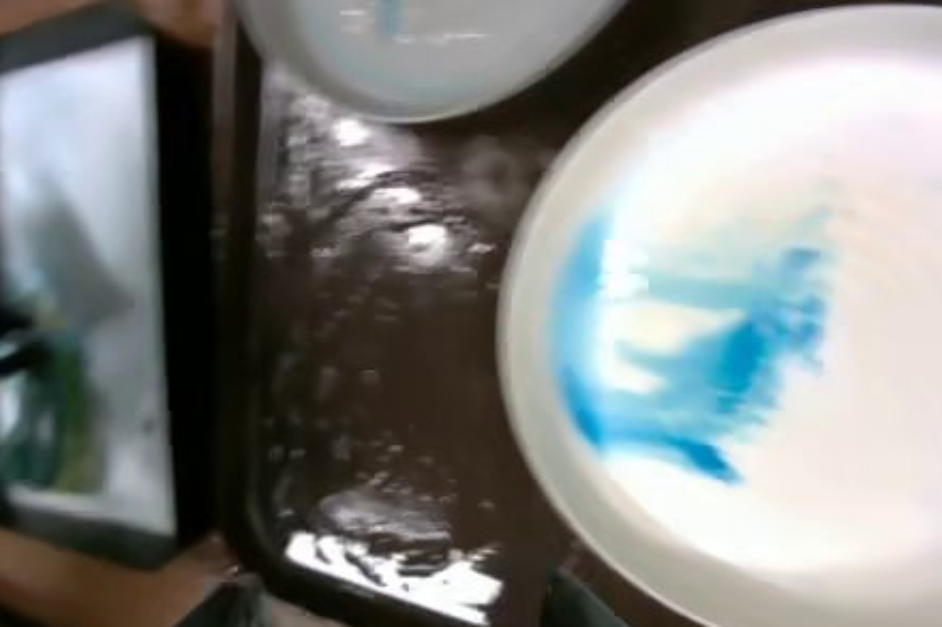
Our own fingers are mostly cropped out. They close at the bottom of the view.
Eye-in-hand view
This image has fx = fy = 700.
Q: Is my end effector aligned on the plate @ (797, 328) inside 5 cm? Return a boolean.
A: False
Q: Report the depth value at the plate @ (797, 328). Tell me briefly.
A: It's about 22.1 cm away.
